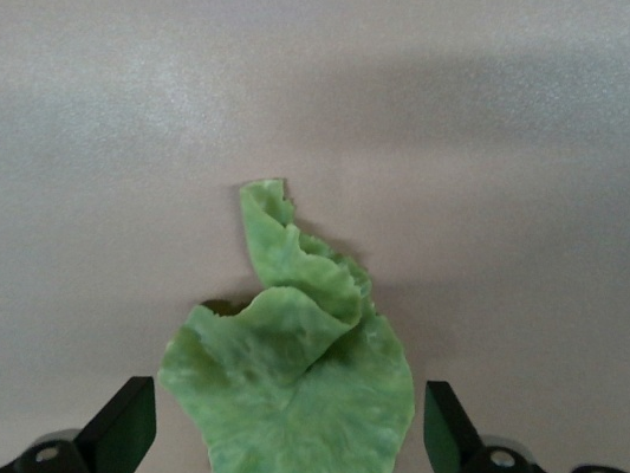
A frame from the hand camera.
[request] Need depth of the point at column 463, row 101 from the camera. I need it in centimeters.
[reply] 16.9 centimeters
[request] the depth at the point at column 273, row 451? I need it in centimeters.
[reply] 21.2 centimeters
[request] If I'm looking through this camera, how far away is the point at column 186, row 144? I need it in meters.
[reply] 0.177 meters
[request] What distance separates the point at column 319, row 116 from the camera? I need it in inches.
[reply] 6.8 inches
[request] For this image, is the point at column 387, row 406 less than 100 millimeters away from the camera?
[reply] no
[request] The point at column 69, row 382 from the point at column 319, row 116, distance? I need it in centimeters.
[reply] 16.4 centimeters
